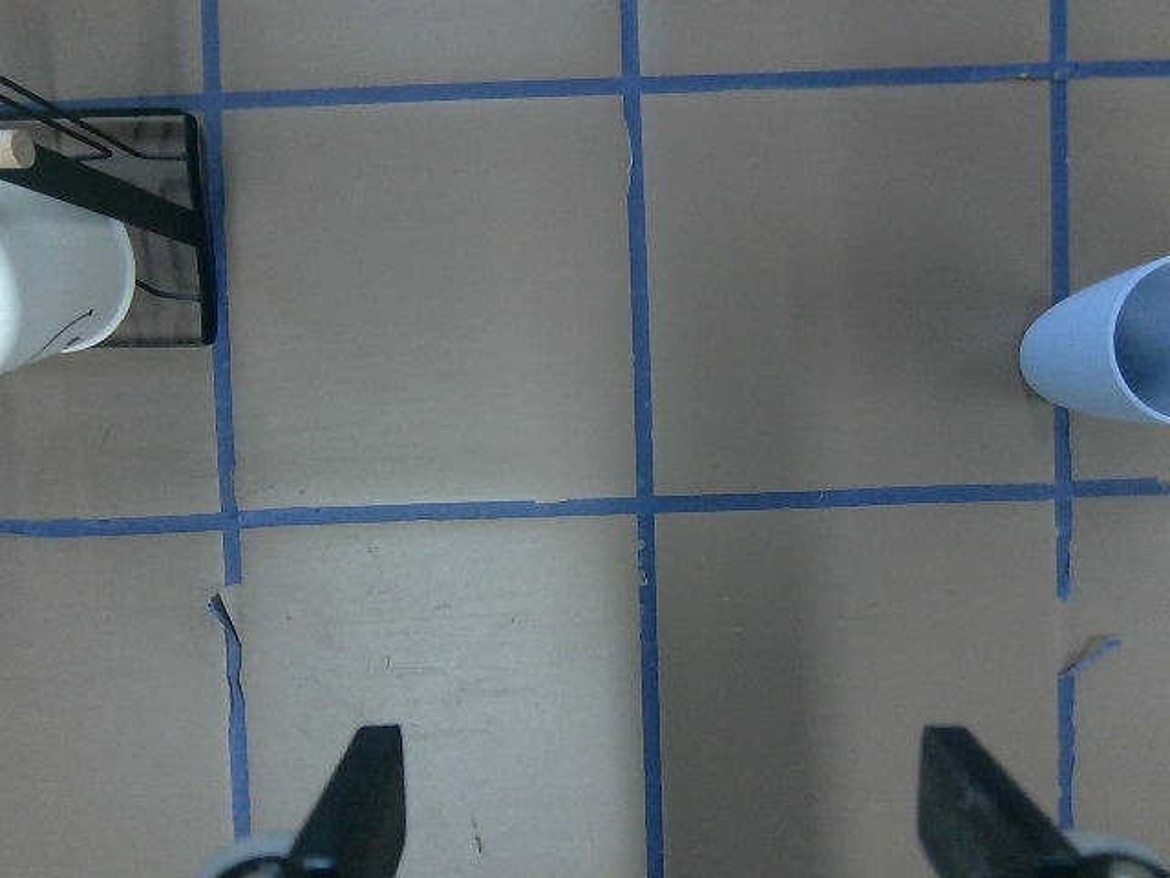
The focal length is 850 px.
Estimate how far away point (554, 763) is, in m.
0.49
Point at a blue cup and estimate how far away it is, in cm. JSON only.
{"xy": [1094, 355], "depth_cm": 39.5}
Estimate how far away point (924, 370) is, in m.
0.49
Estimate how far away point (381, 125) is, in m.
0.49
